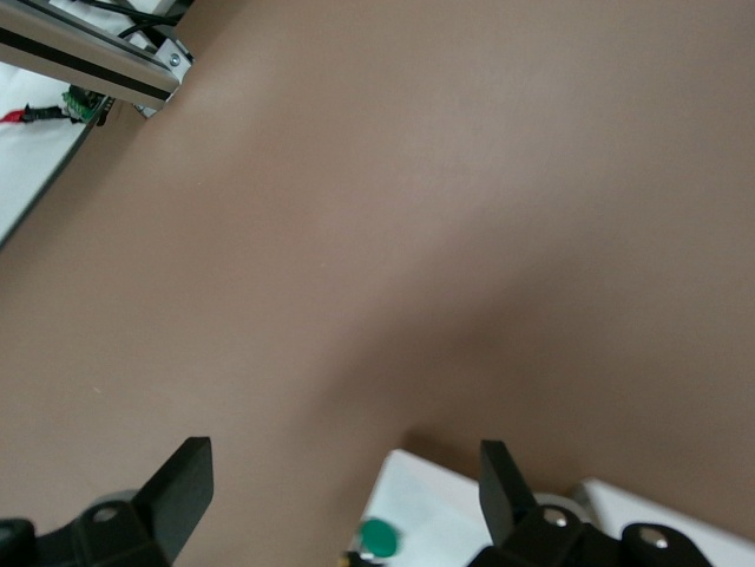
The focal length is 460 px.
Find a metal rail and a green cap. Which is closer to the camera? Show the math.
Metal rail: at (96, 59), depth: about 36.2 cm
Green cap: at (378, 539), depth: about 40.4 cm
Comparison: 36.2 < 40.4
Closer: metal rail
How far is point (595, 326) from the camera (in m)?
0.42
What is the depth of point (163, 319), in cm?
50.7
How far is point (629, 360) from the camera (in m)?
0.42
